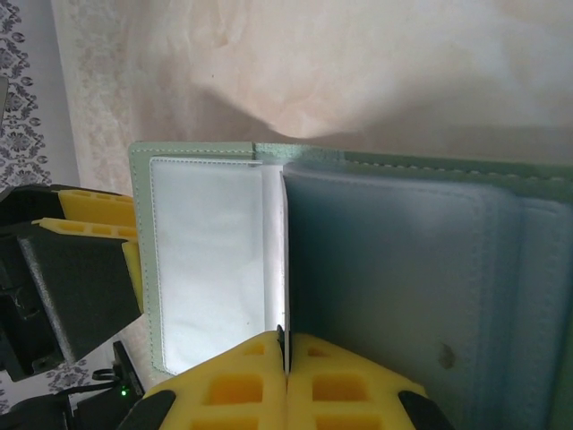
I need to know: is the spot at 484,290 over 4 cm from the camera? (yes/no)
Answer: Yes
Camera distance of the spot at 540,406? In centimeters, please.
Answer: 6.2 cm
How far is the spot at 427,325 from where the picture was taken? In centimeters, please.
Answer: 7.3 cm
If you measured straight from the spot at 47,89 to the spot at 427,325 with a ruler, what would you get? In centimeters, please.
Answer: 65.6 cm
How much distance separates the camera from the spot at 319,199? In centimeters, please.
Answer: 8.9 cm
